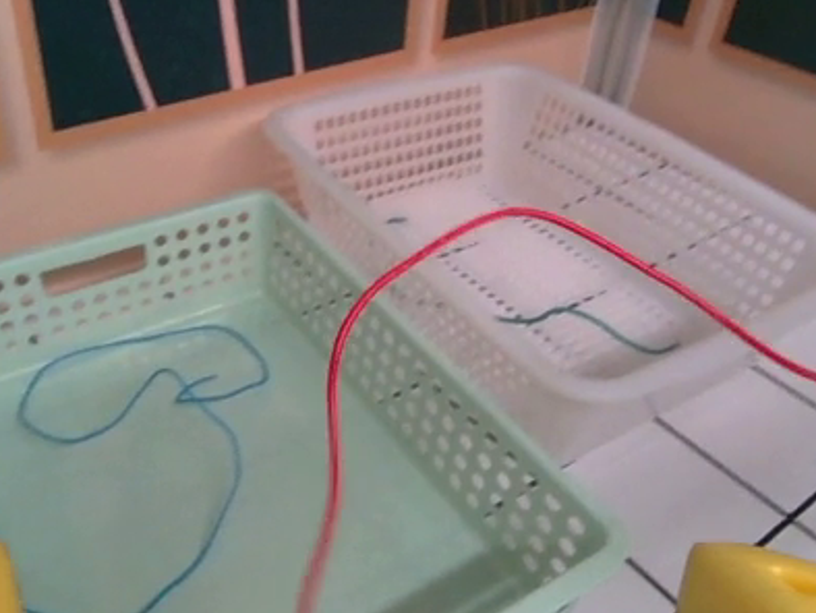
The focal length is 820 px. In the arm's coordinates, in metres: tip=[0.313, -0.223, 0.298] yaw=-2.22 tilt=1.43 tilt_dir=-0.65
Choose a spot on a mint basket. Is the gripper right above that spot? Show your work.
Mint basket: pixel (446, 444)
Where the gripper would land: below the picture
Gap right in the picture ≈ 0.070 m
Gap up in the picture ≈ 0.259 m
Picture right, in the arm's axes = (cos(yaw), sin(yaw)) = (cos(-2.22), sin(-2.22)) = (-0.605, -0.797)
Picture up, in the arm's axes = (-sin(yaw), cos(yaw)) = (0.797, -0.605)
Move = gap right × picture right + gap up × picture up = 0.070 × (-0.605, -0.797) + 0.259 × (0.797, -0.605) = (0.164, -0.212) m
Goal = tip + move = (0.313, -0.223) + (0.164, -0.212) = (0.477, -0.435) m
Distance to move = √(0.164² + (-0.212)²) = 0.268 m
Lined up (within 0.02 m)? 0.268 ≥ 0.02, so no
